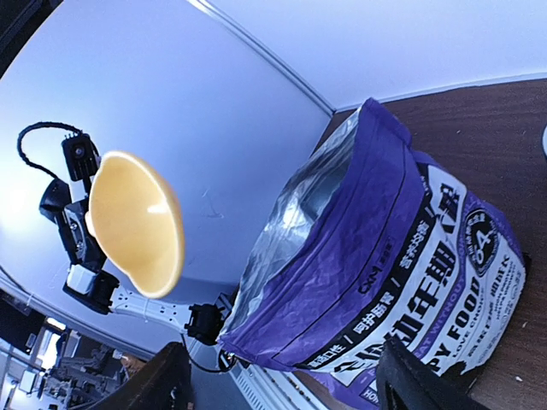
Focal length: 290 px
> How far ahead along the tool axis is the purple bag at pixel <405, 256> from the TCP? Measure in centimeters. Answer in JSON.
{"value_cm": 8.5}
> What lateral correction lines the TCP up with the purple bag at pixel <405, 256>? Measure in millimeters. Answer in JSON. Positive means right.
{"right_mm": 82}
